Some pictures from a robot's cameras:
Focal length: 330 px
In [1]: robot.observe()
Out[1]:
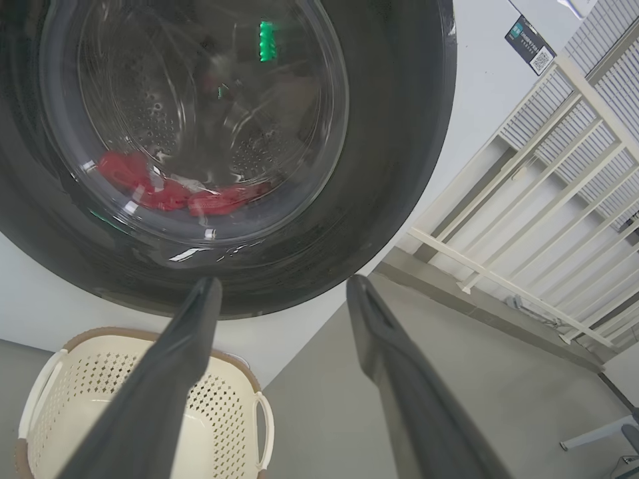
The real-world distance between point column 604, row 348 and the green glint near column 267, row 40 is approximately 129.8 inches.
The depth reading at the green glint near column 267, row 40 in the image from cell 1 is 13.5 inches.
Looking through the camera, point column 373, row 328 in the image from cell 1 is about 3.2 inches away.
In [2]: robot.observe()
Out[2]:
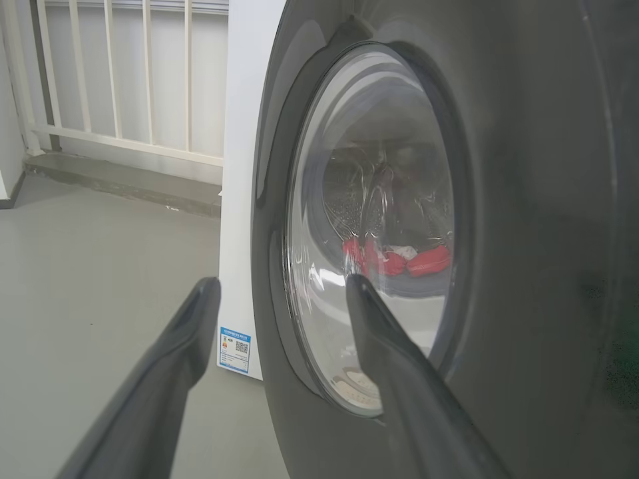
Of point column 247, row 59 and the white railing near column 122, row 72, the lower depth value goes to point column 247, row 59.
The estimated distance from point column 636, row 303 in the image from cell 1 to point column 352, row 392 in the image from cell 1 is 103.0 inches.
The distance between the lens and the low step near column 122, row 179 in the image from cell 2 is 57.3 inches.
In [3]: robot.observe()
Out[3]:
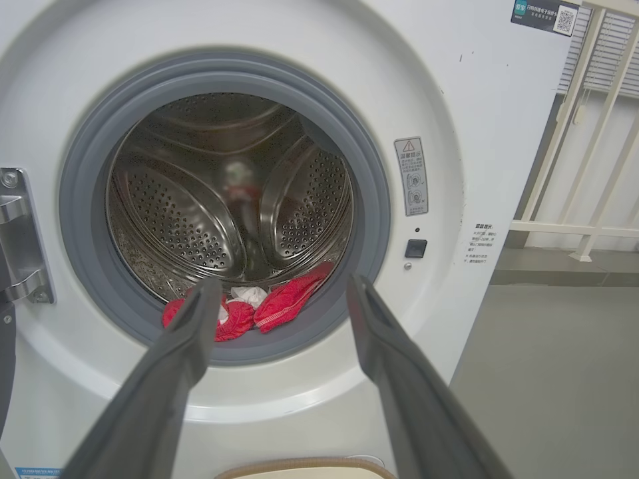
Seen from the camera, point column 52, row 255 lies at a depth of 11.8 inches.
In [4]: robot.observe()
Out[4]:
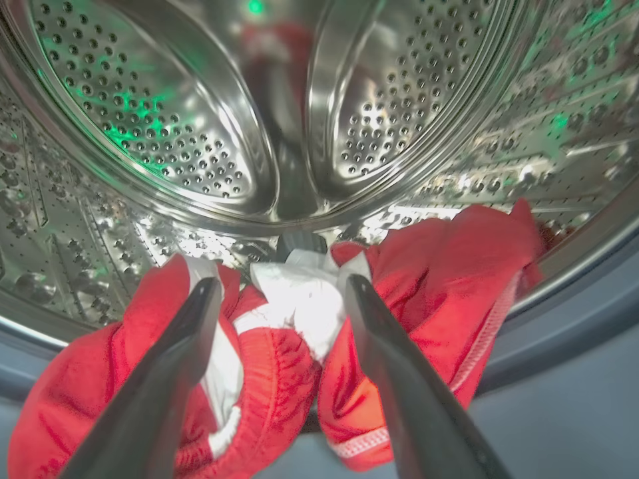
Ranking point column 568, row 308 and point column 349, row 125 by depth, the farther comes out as point column 349, row 125.
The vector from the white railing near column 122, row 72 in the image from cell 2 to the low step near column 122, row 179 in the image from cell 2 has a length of 18.5 inches.
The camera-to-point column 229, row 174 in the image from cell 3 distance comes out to 26.5 inches.
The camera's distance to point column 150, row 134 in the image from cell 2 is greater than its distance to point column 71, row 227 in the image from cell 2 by 8.2 inches.
